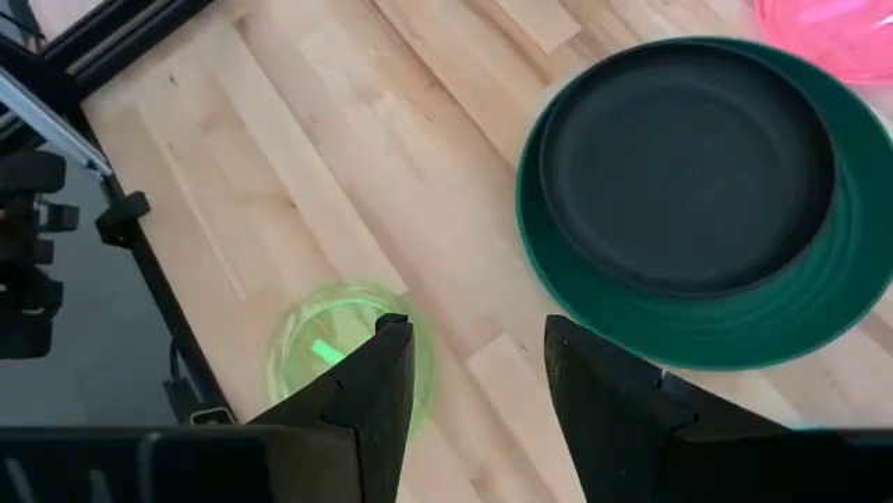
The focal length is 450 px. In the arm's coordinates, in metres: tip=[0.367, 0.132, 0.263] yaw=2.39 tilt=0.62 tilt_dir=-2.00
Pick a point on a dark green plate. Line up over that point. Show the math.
Dark green plate: at (782, 315)
Where the gripper would land: (532, 349)
Gap right in the image ≈ 0.172 m
Gap up in the image ≈ 0.022 m
Image right, in the arm's axes = (cos(yaw), sin(yaw)) = (cos(2.39), sin(2.39)) = (-0.731, 0.683)
Image up, in the arm's axes = (-sin(yaw), cos(yaw)) = (-0.683, -0.731)
Move = gap right × image right + gap up × image up = 0.172 × (-0.731, 0.683) + 0.022 × (-0.683, -0.731) = (-0.141, 0.101) m
Target = tip + move = (0.367, 0.132) + (-0.141, 0.101) = (0.226, 0.233) m
Length of the move = √((-0.141)² + 0.101²) = 0.173 m
Lined up before the move (within 0.02 m)? 0.173 ≥ 0.02, so no
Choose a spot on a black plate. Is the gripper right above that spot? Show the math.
Black plate: at (687, 151)
Where the gripper would land: (532, 349)
Gap right in the image ≈ 0.124 m
Gap up in the image ≈ 0.149 m
Image right, in the arm's axes = (cos(yaw), sin(yaw)) = (cos(2.39), sin(2.39)) = (-0.731, 0.683)
Image up, in the arm's axes = (-sin(yaw), cos(yaw)) = (-0.683, -0.731)
Move = gap right × image right + gap up × image up = 0.124 × (-0.731, 0.683) + 0.149 × (-0.683, -0.731) = (-0.192, -0.024) m
Target = tip + move = (0.367, 0.132) + (-0.192, -0.024) = (0.175, 0.108) m
Length of the move = √((-0.192)² + (-0.024)²) = 0.193 m
Lined up (within 0.02 m)? 0.193 ≥ 0.02, so no
